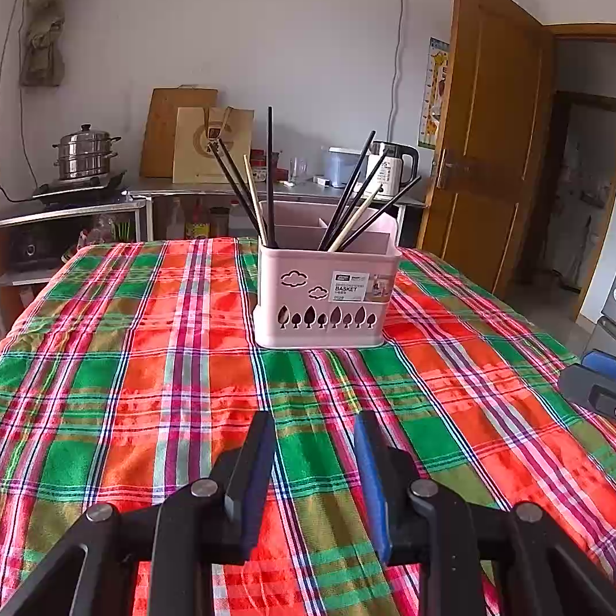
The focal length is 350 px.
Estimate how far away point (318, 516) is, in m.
0.211
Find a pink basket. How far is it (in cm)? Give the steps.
Location: (316, 299)
Edge pixels: (258, 273), (393, 284)
Apparent size = sqrt((393 - 258)**2 + (284 - 273)**2) = 135 px
True size ~ 14.2 cm
Distance = focal length * true size / apparent size = 350 * 14.2 / 135 = 36.8 cm
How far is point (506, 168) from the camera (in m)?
1.481
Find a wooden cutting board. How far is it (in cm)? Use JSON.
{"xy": [157, 157], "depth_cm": 135.4}
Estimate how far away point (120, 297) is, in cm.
42.7
